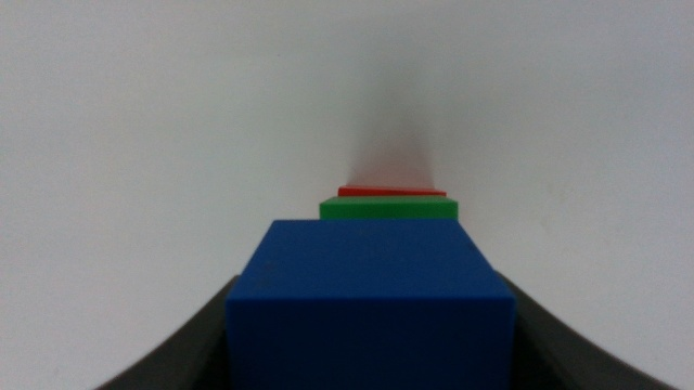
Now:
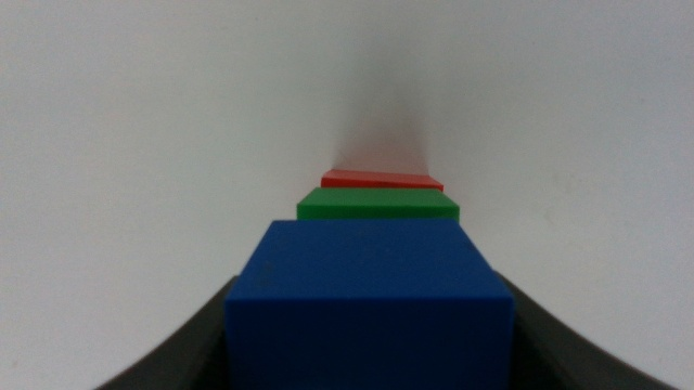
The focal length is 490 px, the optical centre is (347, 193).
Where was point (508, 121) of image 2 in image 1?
[503, 138]
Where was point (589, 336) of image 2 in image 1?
[589, 336]
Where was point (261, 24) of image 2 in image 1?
[281, 57]
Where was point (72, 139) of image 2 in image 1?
[111, 162]
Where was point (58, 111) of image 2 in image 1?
[99, 137]
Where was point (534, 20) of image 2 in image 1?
[523, 47]
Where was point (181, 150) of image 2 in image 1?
[209, 169]
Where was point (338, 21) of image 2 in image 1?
[349, 52]
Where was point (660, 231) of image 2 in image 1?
[650, 235]
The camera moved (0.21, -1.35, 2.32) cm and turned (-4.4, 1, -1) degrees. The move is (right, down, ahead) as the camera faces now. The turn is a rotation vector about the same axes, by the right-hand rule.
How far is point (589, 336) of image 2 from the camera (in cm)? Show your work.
Same point in image 1: (589, 336)
Lens distortion: small
Corrected for the turn = (589, 336) rotated by (4.4, -1, 1) degrees = (572, 299)
Shift in y = 299 - 336 = -37 px
Pixels from centre = 299 - 193 = 106 px
Depth = (focal length * move down - pixels from centre * move ahead) / shift = (490 * (-1.35) - 106 * 2.32) / (-37) = (-661.5 - 245.92) / (-37) = -907.42 / (-37) = 24.5 cm
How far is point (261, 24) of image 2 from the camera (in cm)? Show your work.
Same point in image 1: (281, 57)
Lens distortion: small
Corrected for the turn = (281, 57) rotated by (4.4, -1, 1) degrees = (273, 14)
Shift in x = 273 - 261 = 12 px
Pixels from centre = 273 - 347 = -74 px
Depth = (focal length * move right - pixels from centre * move ahead) / shift = (490 * 0.21 - (-74) * 2.32) / 12 = (102.9 - (-171.68)) / 12 = 274.58 / 12 = 22.9 cm
